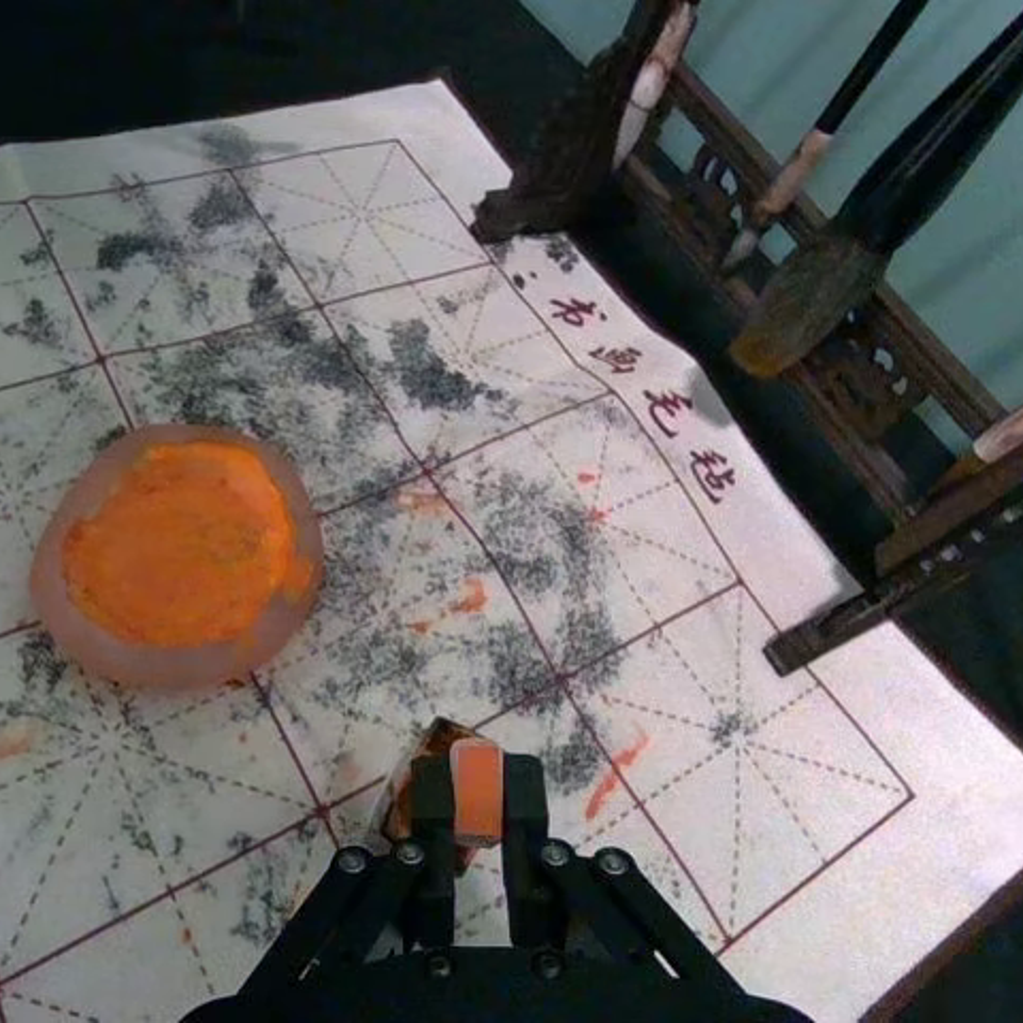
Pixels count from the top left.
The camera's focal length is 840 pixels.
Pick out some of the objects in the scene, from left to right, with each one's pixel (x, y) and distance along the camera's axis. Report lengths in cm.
round dish with orange paint: [182, 555], 28.8 cm
calligraphy brush: [651, 84], 35.2 cm
calligraphy brush: [815, 145], 29.5 cm

